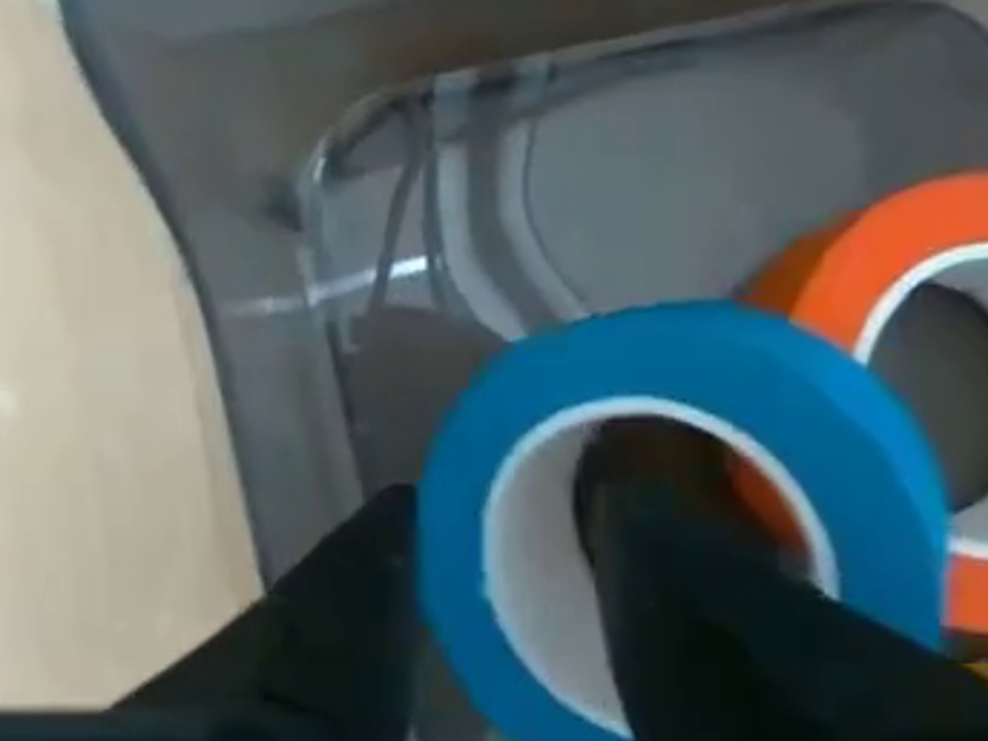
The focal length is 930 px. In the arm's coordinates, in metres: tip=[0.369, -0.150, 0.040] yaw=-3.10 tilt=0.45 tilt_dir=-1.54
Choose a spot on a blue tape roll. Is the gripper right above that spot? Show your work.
Blue tape roll: at (713, 366)
Spot straight below the gripper: (500, 513)
Gap right in the image ≈ 0.022 m
Gap up in the image ≈ 0.017 m
Image right, in the arm's axes = (cos(yaw), sin(yaw)) = (cos(-3.10), sin(-3.10)) = (-0.999, -0.042)
Image up, in the arm's axes = (-sin(yaw), cos(yaw)) = (0.042, -0.999)
Move = gap right × image right + gap up × image up = 0.022 × (-0.999, -0.042) + 0.017 × (0.042, -0.999) = (-0.021, -0.018) m
New position = tip + move = (0.369, -0.150) + (-0.021, -0.018) = (0.348, -0.168) m
Length of the move = √((-0.021)² + (-0.018)²) = 0.028 m
Lined up (within 0.02 m)? 0.028 ≥ 0.02, so no
